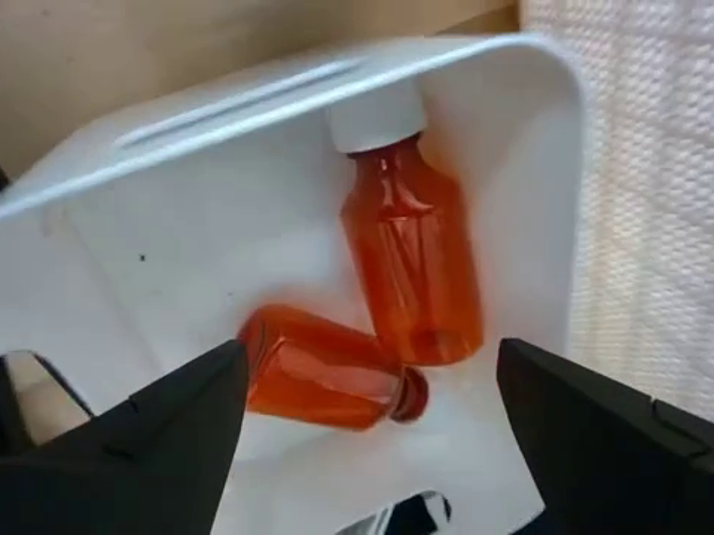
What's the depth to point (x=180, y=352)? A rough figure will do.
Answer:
0.20 meters
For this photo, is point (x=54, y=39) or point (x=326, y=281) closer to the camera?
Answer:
point (x=54, y=39)
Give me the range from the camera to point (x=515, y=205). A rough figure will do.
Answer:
0.15 meters
